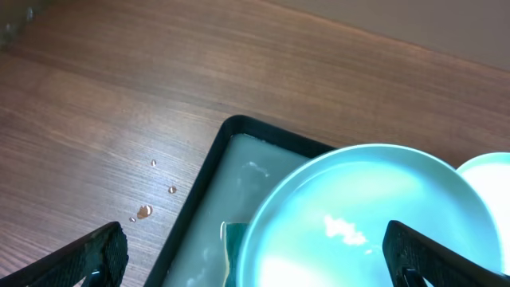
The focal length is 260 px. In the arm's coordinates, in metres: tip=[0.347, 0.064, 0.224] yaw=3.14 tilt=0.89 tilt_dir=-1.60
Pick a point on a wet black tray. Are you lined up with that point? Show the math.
Wet black tray: at (209, 171)
Where the gripper would land if lowered straight down: (247, 255)
Error right in the picture: about -0.050 m
Error up in the picture: about 0.098 m
Picture right, in the arm's axes = (cos(yaw), sin(yaw)) = (cos(3.14), sin(3.14)) = (-1.000, 0.002)
Picture up, in the arm's axes = (-sin(yaw), cos(yaw)) = (-0.002, -1.000)
Move = error right * picture right + error up * picture up = -0.050 * (-1.000, 0.002) + 0.098 * (-0.002, -1.000) = (0.050, -0.098) m
New position = tip + move = (0.347, 0.064) + (0.050, -0.098) = (0.397, -0.034) m
Distance to move = sqrt(0.050^2 + (-0.098)^2) = 0.110 m
Lined up (within 0.02 m)? 0.110 >= 0.02, so no
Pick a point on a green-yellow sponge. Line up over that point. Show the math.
Green-yellow sponge: at (232, 249)
Where the gripper would land if lowered straight down: (247, 255)
Error right in the picture: about -0.017 m
Error up in the picture: about 0.006 m
Picture right, in the arm's axes = (cos(yaw), sin(yaw)) = (cos(3.14), sin(3.14)) = (-1.000, 0.002)
Picture up, in the arm's axes = (-sin(yaw), cos(yaw)) = (-0.002, -1.000)
Move = error right * picture right + error up * picture up = -0.017 * (-1.000, 0.002) + 0.006 * (-0.002, -1.000) = (0.017, -0.006) m
New position = tip + move = (0.347, 0.064) + (0.017, -0.006) = (0.364, 0.058) m
Distance to move = sqrt(0.017^2 + (-0.006)^2) = 0.018 m
Lined up already (within 0.02 m)? 0.018 < 0.02, so yes
